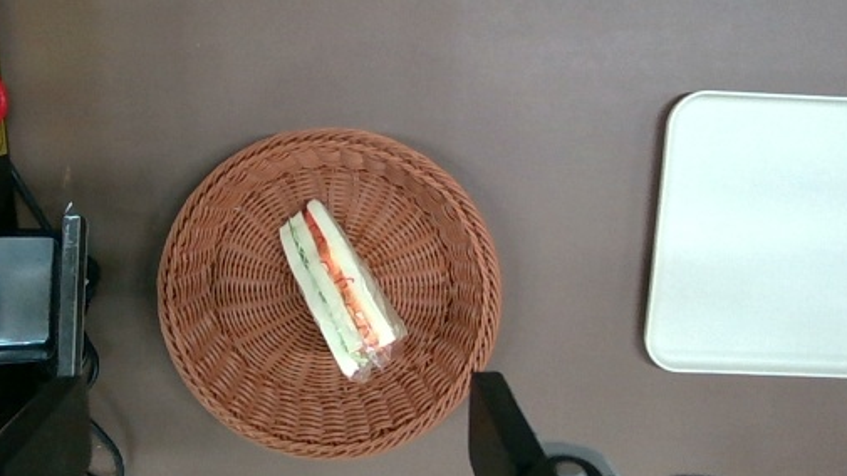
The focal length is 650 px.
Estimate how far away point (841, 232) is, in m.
0.603
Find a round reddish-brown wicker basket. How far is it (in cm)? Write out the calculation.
Position in the image: (218, 309)
Opposite edges: (158, 294), (500, 294)
Size in the image = 500 − 158 = 342 px
True size ≈ 29.1 cm
Depth = focal length × true size / size in the image = 650 × 29.1 / 342 = 55.3 cm
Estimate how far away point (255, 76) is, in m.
0.584
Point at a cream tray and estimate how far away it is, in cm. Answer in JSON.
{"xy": [780, 232], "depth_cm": 60.3}
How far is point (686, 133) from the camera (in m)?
0.589
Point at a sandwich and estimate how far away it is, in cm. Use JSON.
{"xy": [339, 289], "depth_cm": 51.1}
